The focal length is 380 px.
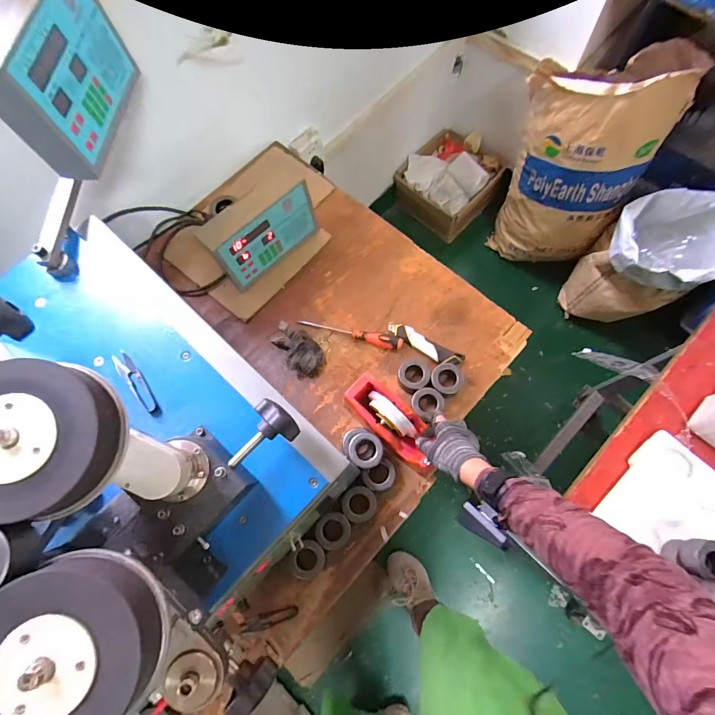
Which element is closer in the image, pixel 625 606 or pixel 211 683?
pixel 625 606

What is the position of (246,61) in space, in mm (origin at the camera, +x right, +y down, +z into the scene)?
(-226, -609, 825)

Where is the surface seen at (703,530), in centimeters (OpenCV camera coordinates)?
(58.3, 29.2, 61.3)

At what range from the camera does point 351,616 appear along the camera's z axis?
1157 millimetres

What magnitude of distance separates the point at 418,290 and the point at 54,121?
0.617m

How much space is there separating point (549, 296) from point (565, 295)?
0.059m

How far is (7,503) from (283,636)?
0.494 m

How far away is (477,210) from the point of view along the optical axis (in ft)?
4.875

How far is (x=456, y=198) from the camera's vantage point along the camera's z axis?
1.405 m

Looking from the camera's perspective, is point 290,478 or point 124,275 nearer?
point 290,478

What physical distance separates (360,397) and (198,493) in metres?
0.307

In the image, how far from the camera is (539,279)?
145.2 cm

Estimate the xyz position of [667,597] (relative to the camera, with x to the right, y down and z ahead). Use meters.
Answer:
(0.231, 0.179, 0.271)

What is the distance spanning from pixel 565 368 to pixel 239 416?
1.238 metres

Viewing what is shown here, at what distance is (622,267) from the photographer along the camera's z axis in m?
1.135

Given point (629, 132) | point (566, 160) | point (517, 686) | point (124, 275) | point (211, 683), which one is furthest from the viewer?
point (566, 160)

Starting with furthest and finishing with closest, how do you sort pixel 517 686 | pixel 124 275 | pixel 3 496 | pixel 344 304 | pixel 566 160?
pixel 566 160 > pixel 344 304 > pixel 124 275 > pixel 517 686 > pixel 3 496

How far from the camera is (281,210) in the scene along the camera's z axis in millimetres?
759

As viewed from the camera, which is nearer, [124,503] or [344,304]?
[124,503]

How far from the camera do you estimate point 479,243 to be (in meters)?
1.539

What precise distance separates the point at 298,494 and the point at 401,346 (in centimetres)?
36.7

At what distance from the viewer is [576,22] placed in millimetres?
1040

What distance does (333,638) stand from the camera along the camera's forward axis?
1.135m
